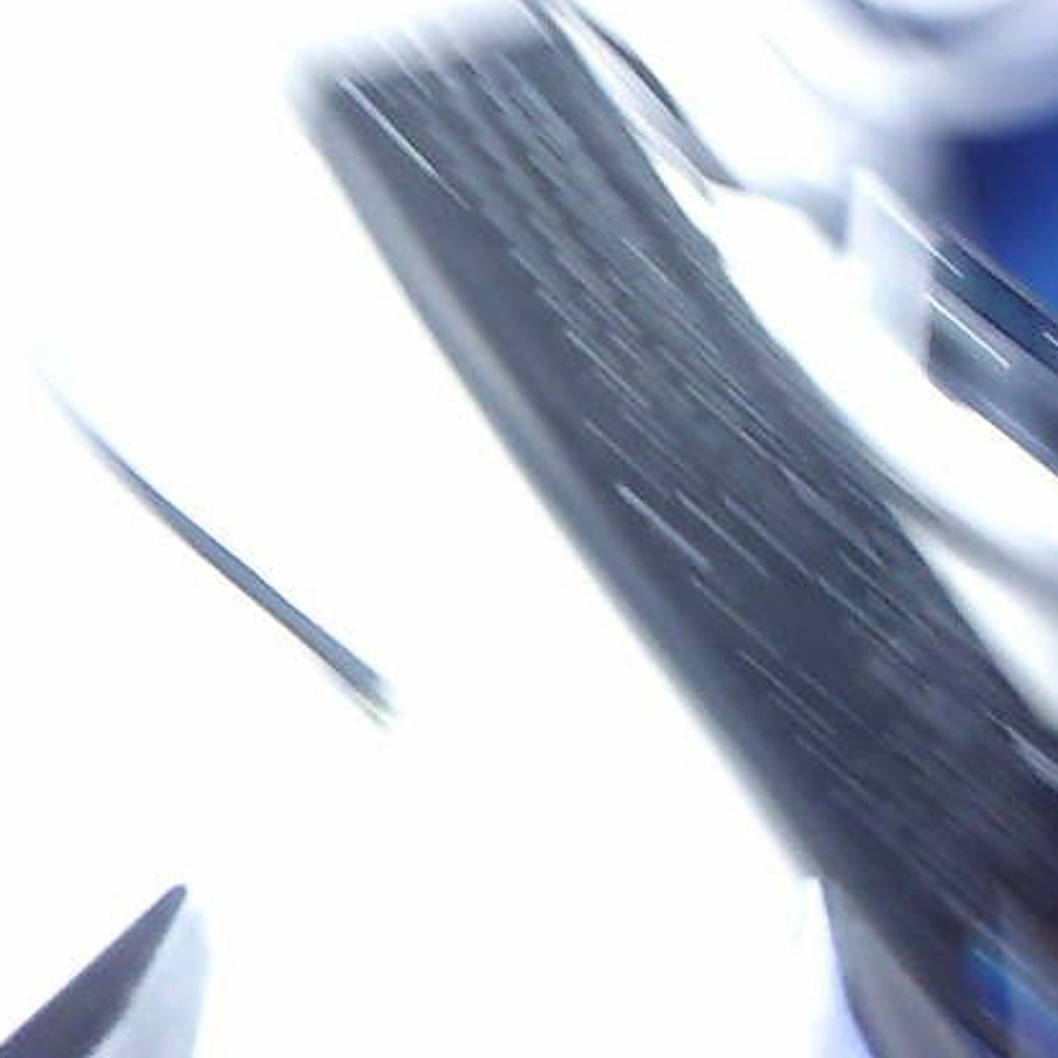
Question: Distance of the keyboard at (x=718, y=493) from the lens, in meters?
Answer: 0.487 m

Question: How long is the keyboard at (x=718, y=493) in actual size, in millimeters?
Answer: 436 mm

